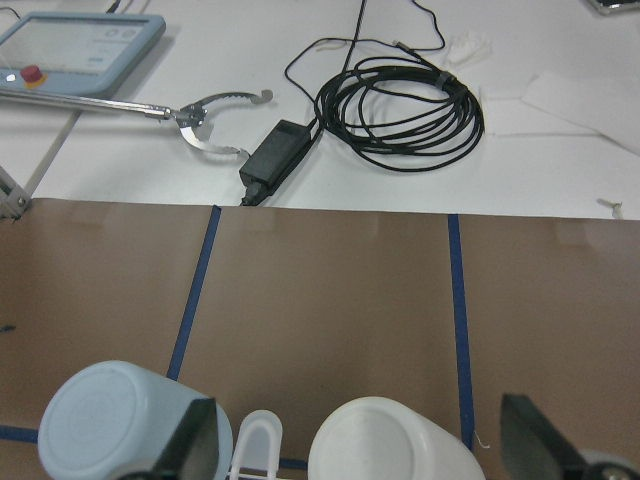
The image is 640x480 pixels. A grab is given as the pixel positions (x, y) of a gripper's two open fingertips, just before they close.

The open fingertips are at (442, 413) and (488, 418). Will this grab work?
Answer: Yes

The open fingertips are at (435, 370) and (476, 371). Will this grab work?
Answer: No

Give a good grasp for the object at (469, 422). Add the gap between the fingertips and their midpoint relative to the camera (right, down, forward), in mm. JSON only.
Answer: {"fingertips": [[442, 424], [484, 422]], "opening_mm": 32, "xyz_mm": [108, 140, 356]}

